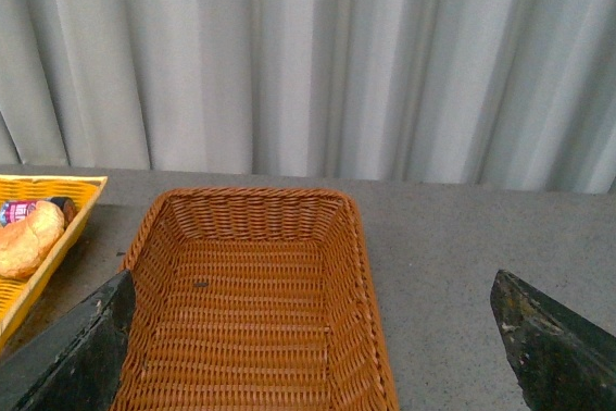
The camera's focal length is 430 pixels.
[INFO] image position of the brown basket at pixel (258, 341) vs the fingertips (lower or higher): lower
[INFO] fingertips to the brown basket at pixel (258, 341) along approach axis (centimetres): 20.1
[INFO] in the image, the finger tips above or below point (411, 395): above
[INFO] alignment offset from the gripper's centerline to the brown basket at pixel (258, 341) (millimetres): 19 left and 262 down
